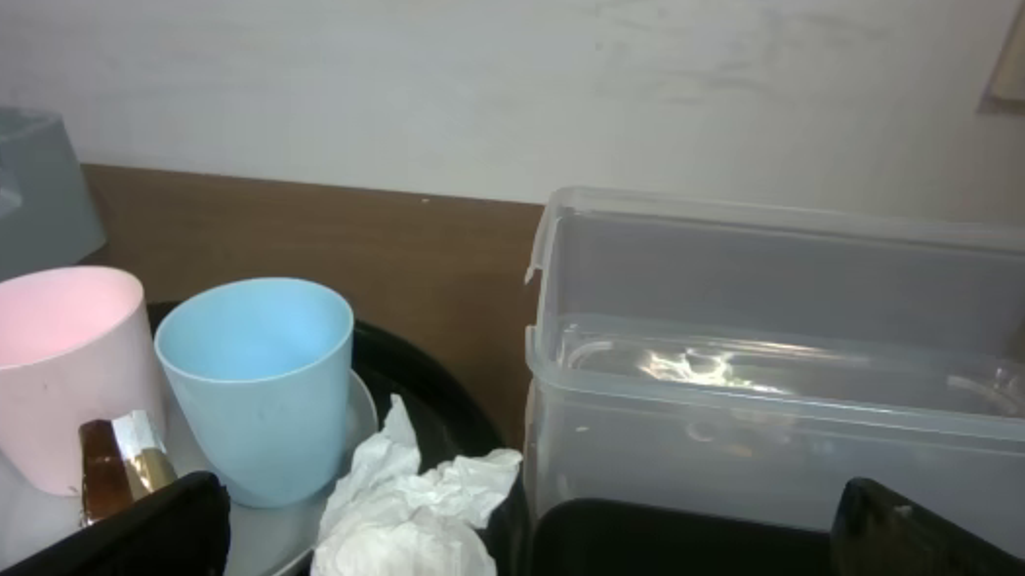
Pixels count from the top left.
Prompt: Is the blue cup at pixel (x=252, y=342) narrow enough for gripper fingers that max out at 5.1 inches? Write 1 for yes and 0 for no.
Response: 1

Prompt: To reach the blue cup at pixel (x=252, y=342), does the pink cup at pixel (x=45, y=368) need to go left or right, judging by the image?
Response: right

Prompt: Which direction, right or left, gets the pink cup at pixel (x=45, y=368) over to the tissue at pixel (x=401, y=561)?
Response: right

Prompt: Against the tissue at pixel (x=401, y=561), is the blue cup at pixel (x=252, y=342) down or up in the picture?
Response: up

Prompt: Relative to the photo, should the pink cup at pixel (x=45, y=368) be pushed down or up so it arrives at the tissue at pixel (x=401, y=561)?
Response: down

